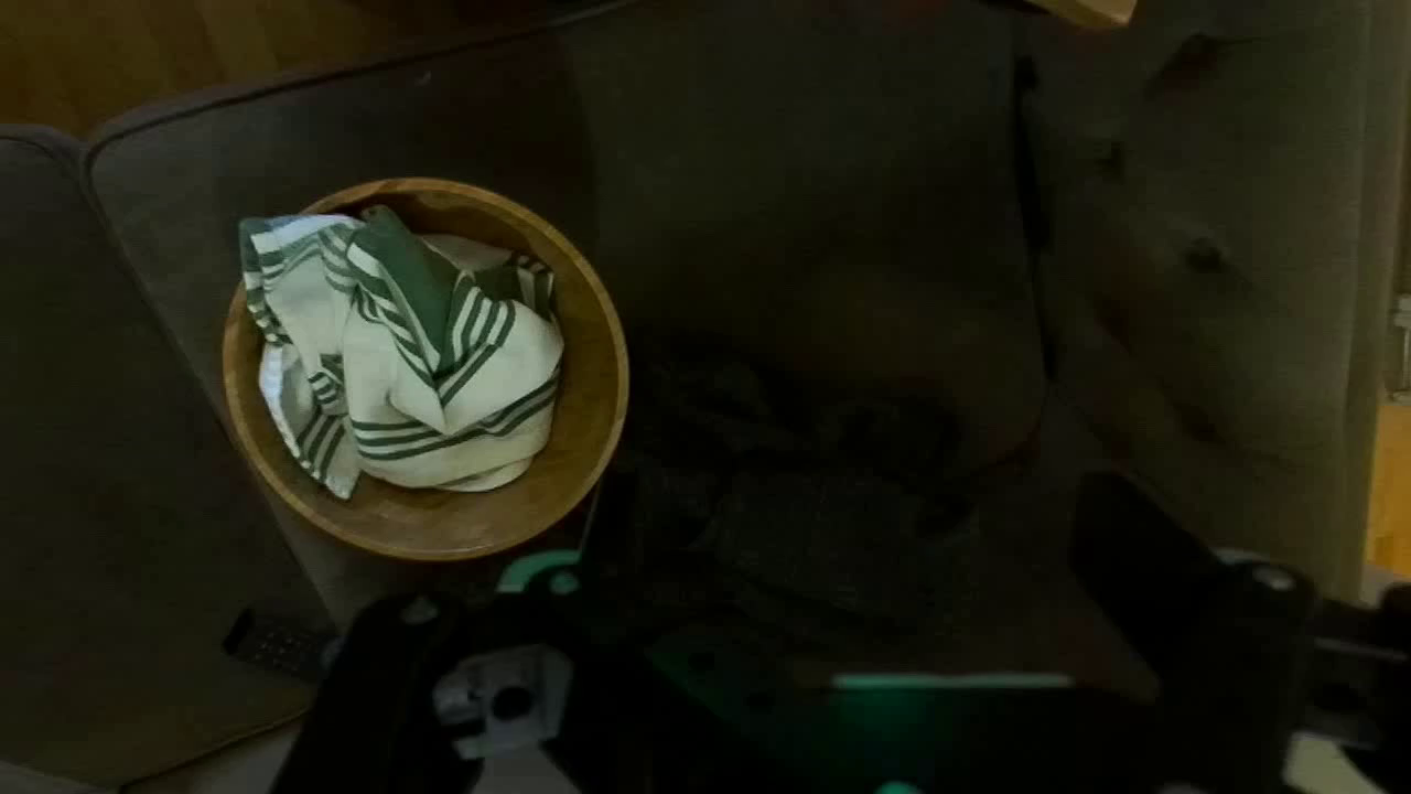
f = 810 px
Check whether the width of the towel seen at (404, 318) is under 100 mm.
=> no
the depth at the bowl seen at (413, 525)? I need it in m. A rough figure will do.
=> Roughly 0.66 m.
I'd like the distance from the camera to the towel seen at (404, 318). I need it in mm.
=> 580 mm from the camera.
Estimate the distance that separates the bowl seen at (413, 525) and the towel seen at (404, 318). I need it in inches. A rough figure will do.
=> Somewhere around 7 in.
